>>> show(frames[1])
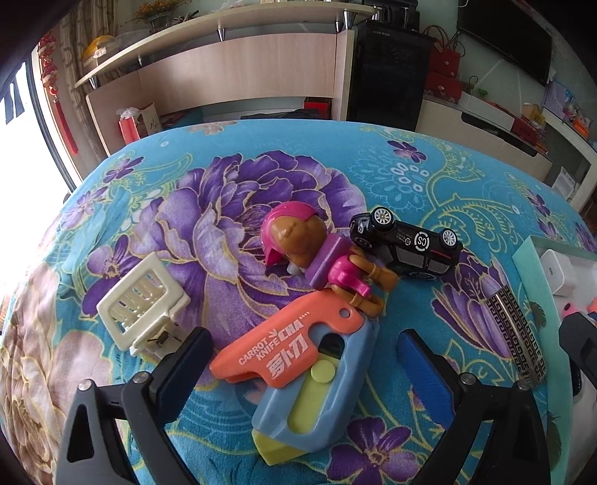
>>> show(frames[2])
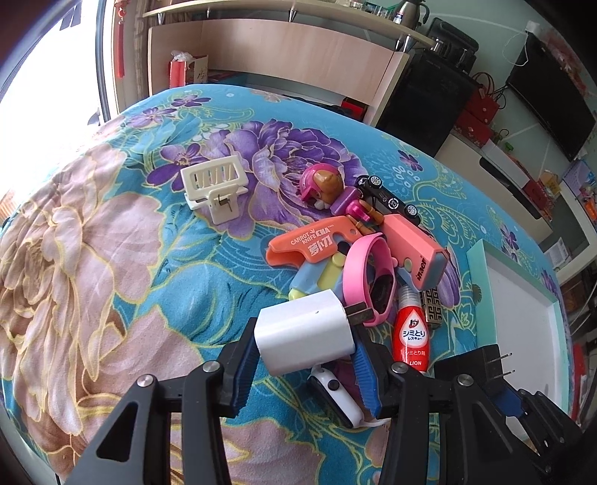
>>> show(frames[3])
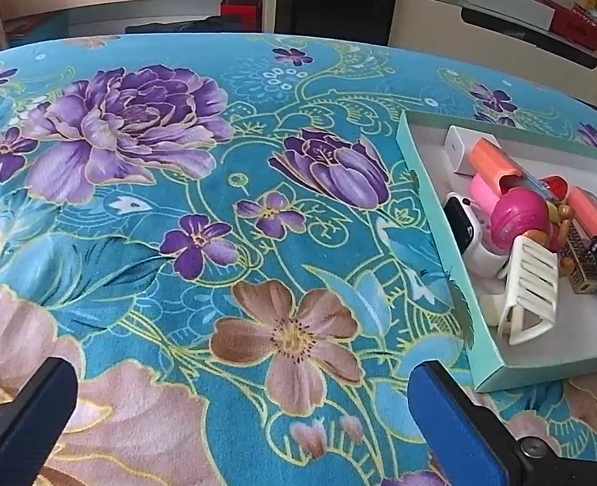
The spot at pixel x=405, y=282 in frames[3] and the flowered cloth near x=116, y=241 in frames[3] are 17.5 cm apart.
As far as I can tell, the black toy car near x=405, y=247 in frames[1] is 11.8 cm from the camera.
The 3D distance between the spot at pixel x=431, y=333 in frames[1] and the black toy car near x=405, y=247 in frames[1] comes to 5.3 cm.
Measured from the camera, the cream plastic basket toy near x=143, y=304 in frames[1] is 9.7 cm away.
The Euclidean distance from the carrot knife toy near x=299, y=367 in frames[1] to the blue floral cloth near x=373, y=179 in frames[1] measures 16.8 cm.
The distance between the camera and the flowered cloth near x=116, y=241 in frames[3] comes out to 22.1 cm.
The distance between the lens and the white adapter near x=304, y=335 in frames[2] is 10.2 cm.
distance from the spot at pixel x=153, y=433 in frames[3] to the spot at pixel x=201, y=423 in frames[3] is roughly 2.2 cm
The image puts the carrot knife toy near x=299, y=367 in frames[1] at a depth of 8.7 cm.
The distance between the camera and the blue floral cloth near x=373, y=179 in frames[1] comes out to 18.8 cm.
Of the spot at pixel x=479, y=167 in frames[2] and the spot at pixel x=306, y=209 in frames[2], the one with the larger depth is the spot at pixel x=479, y=167 in frames[2].
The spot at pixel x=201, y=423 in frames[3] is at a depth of 16.1 cm.
